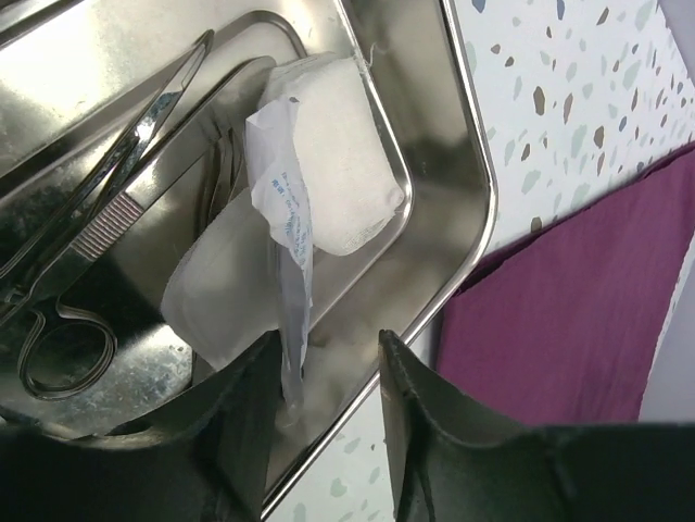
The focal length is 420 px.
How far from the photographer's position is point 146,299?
5.59 inches

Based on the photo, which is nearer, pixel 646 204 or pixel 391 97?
pixel 391 97

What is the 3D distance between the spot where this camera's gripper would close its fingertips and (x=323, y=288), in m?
0.050

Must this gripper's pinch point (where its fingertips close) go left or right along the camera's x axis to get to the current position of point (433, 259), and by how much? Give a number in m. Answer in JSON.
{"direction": "right", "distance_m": 0.045}

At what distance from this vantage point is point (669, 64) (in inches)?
16.24

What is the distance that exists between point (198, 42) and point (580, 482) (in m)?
0.148

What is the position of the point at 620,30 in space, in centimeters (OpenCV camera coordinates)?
(20.6, -18.1, 32.4)

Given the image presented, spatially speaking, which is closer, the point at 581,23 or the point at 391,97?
the point at 391,97

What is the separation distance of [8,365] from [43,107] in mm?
74

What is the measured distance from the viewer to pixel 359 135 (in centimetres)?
16.8

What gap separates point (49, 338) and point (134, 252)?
34 millimetres

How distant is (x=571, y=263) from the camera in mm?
371

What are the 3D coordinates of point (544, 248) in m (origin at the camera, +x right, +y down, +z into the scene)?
(0.147, -0.012, 0.327)

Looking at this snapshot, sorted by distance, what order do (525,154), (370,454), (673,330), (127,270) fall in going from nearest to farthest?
(127,270)
(370,454)
(525,154)
(673,330)

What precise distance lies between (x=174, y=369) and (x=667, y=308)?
0.796 metres

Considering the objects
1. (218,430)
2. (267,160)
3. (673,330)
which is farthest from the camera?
(673,330)

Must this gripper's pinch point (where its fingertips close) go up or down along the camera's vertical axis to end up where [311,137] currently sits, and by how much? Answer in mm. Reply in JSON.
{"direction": "up", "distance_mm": 69}

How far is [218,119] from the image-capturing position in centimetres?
13.9

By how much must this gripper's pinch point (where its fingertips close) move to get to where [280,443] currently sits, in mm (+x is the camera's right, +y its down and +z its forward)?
(-20, 43, 12)

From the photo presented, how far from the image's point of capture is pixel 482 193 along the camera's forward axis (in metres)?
0.186

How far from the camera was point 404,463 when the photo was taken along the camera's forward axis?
0.291ft

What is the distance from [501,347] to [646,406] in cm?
71.3

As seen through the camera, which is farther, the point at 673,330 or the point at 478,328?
the point at 673,330

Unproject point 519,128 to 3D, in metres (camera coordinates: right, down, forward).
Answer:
(0.105, -0.086, 0.269)

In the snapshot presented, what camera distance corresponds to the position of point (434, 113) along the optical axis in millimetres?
174

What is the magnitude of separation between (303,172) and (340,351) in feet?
0.260

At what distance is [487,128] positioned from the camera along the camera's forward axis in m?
0.246
